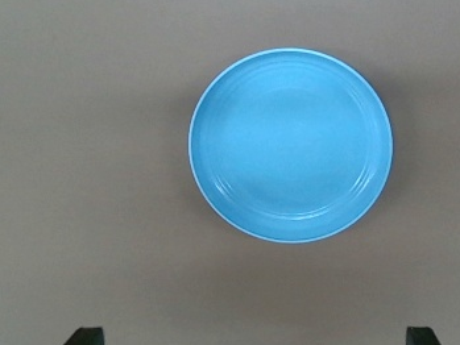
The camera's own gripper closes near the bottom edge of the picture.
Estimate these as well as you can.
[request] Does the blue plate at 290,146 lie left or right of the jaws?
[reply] right
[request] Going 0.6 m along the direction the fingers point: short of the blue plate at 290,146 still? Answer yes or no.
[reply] no
